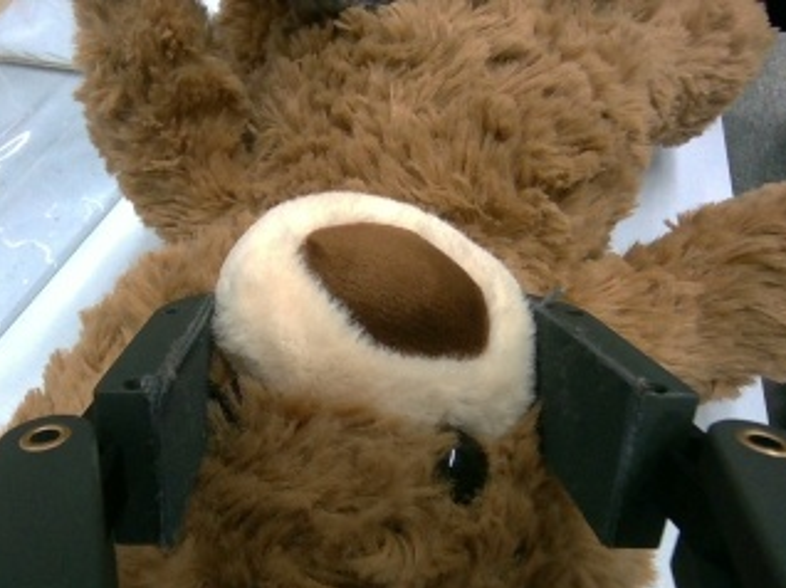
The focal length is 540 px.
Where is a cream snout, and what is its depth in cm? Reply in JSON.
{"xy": [317, 337], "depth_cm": 9.3}
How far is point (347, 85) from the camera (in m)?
0.167
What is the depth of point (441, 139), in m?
0.156
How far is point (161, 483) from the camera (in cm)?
7.0
